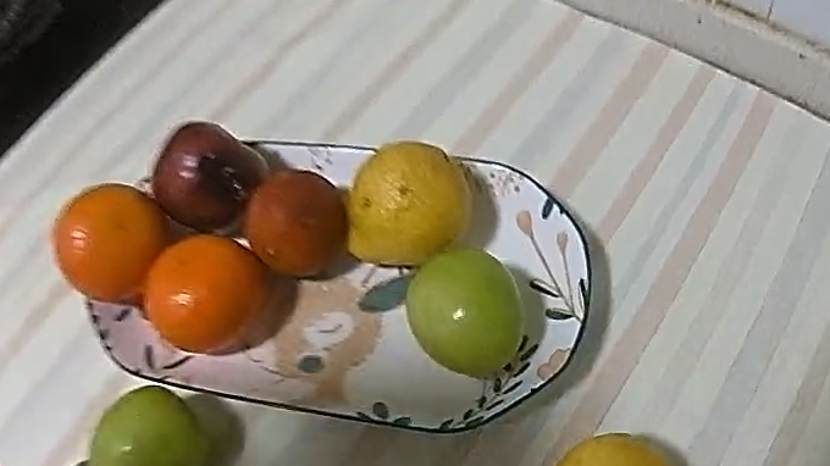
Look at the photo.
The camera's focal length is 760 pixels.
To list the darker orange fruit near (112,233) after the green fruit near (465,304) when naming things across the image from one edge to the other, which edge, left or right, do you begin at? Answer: Right
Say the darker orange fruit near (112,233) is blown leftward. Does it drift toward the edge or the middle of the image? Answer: The edge
